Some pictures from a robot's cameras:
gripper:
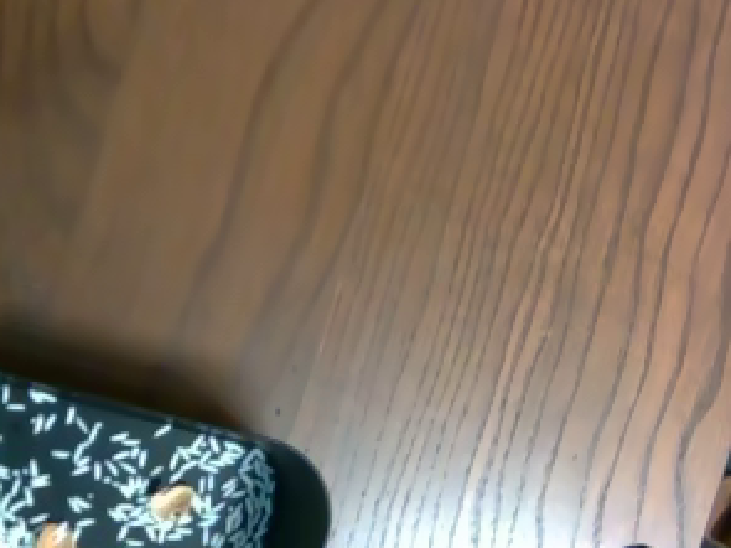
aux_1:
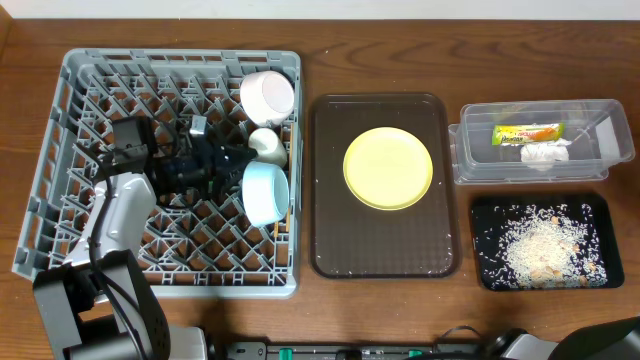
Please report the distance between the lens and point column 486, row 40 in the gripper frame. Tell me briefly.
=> Around 32.5 cm.
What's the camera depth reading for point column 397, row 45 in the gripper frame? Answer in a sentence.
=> That's 31.4 cm.
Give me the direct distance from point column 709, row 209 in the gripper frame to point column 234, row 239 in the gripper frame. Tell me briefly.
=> Around 18.9 cm.
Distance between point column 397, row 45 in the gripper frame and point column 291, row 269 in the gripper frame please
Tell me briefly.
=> Straight line: 9.2 cm.
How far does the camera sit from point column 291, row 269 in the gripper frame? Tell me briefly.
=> Looks like 29.9 cm.
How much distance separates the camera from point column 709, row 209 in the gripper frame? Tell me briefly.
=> Looks like 35.1 cm.
